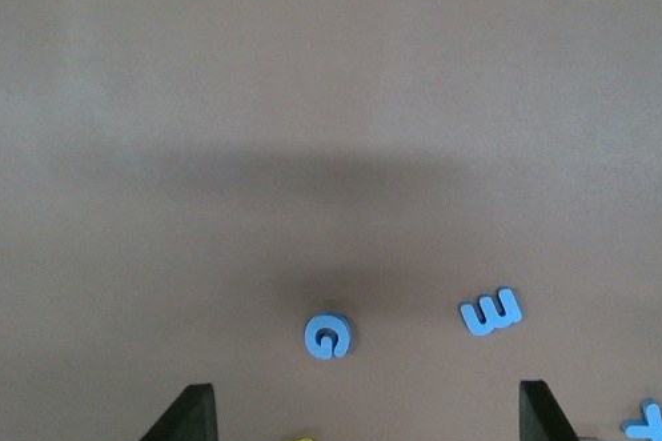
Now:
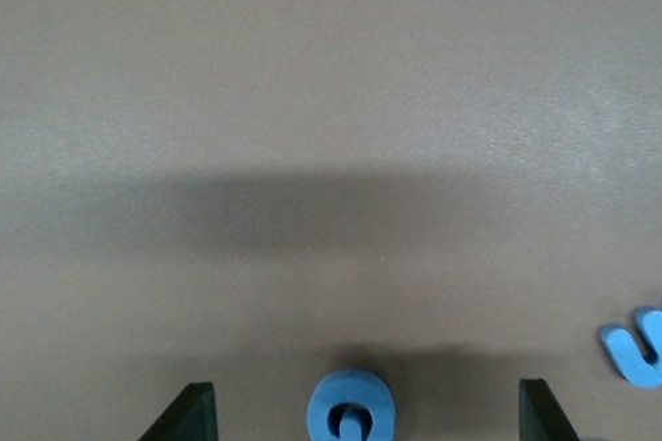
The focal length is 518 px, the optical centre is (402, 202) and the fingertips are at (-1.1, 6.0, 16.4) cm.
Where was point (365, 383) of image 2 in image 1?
[336, 319]
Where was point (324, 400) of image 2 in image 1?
[314, 326]
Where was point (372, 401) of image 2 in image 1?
[339, 329]
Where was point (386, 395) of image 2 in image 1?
[347, 326]
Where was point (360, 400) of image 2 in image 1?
[332, 327]
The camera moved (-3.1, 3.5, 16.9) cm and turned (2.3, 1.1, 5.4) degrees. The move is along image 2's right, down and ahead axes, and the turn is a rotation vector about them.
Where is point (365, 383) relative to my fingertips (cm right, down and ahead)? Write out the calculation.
Same point in image 1: (336, 319)
Lens distortion: small
With the camera's turn undone = (336, 319) rotated by (-2.3, -1.1, -5.4) degrees = (338, 348)
Shift in y = 348 - 383 = -35 px
Pixels from centre = 348 - 202 = 146 px
Depth = (focal length × move down - pixels from centre × move ahead) / shift = (518 × 3.5 - 146 × 16.9) / (-35) = (1813 - 2467.4) / (-35) = -654.4 / (-35) = 18.7 cm
Right of the camera = (x - centre x) × depth / focal length = (365 - 402) × 18.7 / 518 = -1.3 cm
Down from the camera = (y - centre y) × depth / focal length = (383 - 202) × 18.7 / 518 = 6.5 cm
From the fingertips = (right, down, depth) - fingertips = (-1.3, 6.5, 18.7) - (-1.1, 6.0, 16.4) = (-0.2, 0.5, 2.3) cm
Between the fingers? no
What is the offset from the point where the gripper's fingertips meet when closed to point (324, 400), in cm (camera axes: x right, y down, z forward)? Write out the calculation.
Same point in image 1: (314, 326)
Lens distortion: small
With the camera's turn undone = (314, 326) rotated by (-2.3, -1.1, -5.4) degrees = (316, 357)
Shift in y = 357 - 400 = -43 px
Pixels from centre = 357 - 202 = 155 px
Depth = (focal length × move down - pixels from centre × move ahead) / shift = (518 × 3.5 - 155 × 16.9) / (-43) = (1813 - 2619.5) / (-43) = -806.5 / (-43) = 18.8 cm
Right of the camera = (x - centre x) × depth / focal length = (324 - 402) × 18.8 / 518 = -2.8 cm
Down from the camera = (y - centre y) × depth / focal length = (400 - 202) × 18.8 / 518 = 7.2 cm
From the fingertips = (right, down, depth) - fingertips = (-2.8, 7.2, 18.8) - (-1.1, 6.0, 16.4) = (-1.7, 1.2, 2.4) cm
Between the fingers? no
